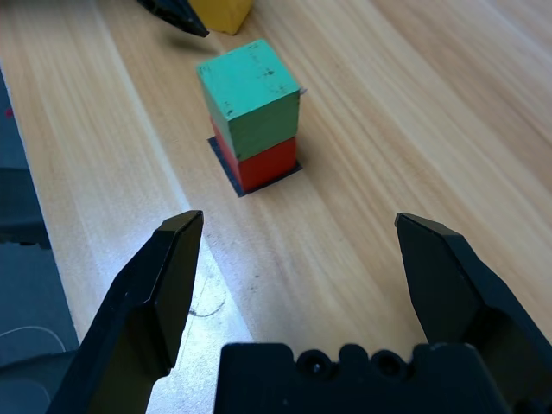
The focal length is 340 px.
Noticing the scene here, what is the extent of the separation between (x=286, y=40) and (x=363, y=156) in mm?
128

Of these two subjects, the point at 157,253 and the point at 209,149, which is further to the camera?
the point at 209,149

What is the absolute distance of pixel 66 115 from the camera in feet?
0.861

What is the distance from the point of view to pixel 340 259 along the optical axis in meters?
0.215

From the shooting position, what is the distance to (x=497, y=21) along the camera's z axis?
0.297 m

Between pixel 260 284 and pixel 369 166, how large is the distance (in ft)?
0.367

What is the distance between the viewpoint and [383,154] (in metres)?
0.246

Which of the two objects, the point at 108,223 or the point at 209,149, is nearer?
the point at 108,223

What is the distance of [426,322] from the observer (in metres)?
0.106

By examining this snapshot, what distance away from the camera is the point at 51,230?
0.735 feet

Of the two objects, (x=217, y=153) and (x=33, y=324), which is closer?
(x=217, y=153)

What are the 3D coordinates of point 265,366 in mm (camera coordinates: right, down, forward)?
(-2, 28, 60)

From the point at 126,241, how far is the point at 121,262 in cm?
1.4

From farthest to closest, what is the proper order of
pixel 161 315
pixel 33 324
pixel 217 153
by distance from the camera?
pixel 33 324
pixel 217 153
pixel 161 315

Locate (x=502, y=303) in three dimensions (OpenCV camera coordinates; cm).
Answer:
(5.2, 2.2, 7.9)

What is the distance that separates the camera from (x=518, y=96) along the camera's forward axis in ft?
0.867

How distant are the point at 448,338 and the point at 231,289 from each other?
0.453 feet

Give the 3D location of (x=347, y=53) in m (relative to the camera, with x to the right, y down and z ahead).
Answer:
(0.060, -0.129, 0.285)

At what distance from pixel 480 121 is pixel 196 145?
213mm

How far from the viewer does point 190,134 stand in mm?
254

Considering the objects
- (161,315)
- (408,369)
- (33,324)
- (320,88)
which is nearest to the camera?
(408,369)

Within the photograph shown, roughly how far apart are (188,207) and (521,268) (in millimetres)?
215

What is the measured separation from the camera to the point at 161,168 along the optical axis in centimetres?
24.2
